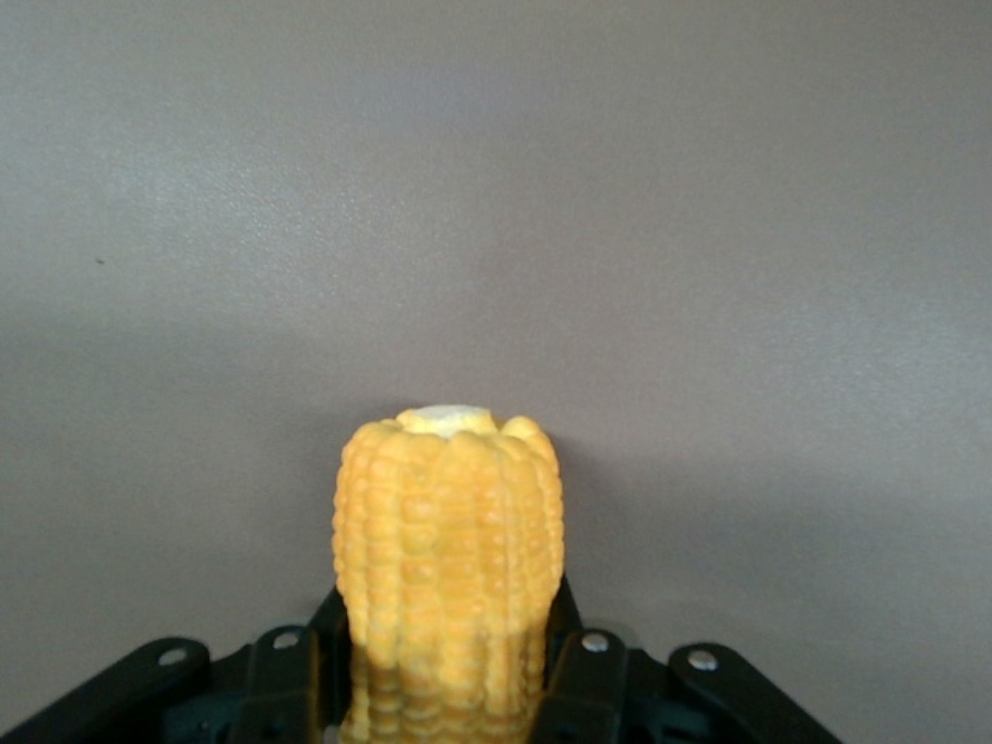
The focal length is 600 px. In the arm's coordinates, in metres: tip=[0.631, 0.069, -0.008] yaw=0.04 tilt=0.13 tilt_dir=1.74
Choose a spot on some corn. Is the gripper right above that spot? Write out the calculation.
Corn: pixel (450, 527)
Going straight down, the gripper lands at: (460, 592)
Offset right in the picture ≈ 0.002 m
Offset up in the picture ≈ 0.029 m
Picture right, in the arm's axes = (cos(yaw), sin(yaw)) = (cos(0.04), sin(0.04)) = (0.999, 0.040)
Picture up, in the arm's axes = (-sin(yaw), cos(yaw)) = (-0.040, 0.999)
Move = offset right × picture right + offset up × picture up = 0.002 × (0.999, 0.040) + 0.029 × (-0.040, 0.999) = (0.001, 0.029) m
New position = tip + move = (0.631, 0.069) + (0.001, 0.029) = (0.632, 0.098) m
Distance to move = √(0.001² + 0.029²) = 0.029 m
Lined up (within 0.02 m)? 0.029 ≥ 0.02, so no
